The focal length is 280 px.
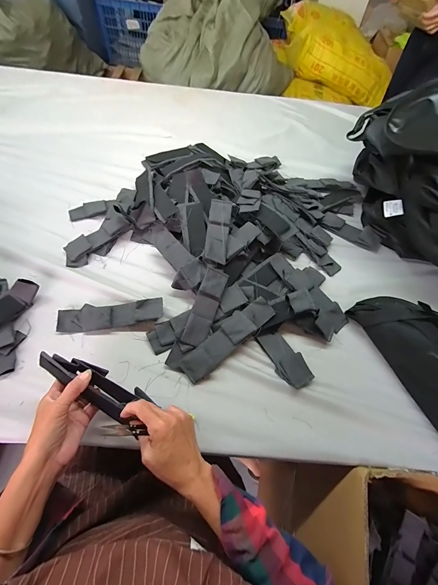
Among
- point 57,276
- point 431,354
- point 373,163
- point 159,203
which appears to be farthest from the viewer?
point 373,163

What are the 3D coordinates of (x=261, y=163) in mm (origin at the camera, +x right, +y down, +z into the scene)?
(128, -384, 824)

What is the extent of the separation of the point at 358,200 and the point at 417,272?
244 millimetres

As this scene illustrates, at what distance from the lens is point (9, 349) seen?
488 millimetres

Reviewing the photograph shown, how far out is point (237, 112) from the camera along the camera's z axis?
3.287ft

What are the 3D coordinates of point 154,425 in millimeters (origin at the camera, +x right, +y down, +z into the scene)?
(-83, 170, 356)

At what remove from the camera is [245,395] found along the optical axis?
47.8cm

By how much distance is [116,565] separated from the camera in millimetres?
260

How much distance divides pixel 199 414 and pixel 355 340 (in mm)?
331

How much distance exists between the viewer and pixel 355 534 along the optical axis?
390 millimetres

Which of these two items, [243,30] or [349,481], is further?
[243,30]

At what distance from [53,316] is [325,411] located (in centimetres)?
52.3

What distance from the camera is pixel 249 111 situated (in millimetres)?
1012

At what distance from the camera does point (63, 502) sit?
415 millimetres

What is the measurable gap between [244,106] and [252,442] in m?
1.102

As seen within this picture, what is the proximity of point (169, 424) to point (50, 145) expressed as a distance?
796 mm

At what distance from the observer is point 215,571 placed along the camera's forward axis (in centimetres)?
27.8

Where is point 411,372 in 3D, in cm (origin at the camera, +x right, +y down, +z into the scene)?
(35.3, 14.7, 50.8)

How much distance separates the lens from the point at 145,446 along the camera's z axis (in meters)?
0.367

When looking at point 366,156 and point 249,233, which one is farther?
point 366,156

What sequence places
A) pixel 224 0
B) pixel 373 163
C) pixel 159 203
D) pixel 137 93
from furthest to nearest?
pixel 224 0, pixel 137 93, pixel 373 163, pixel 159 203

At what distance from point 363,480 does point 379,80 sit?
93.64 inches

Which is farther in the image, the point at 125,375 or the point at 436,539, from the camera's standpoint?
the point at 436,539
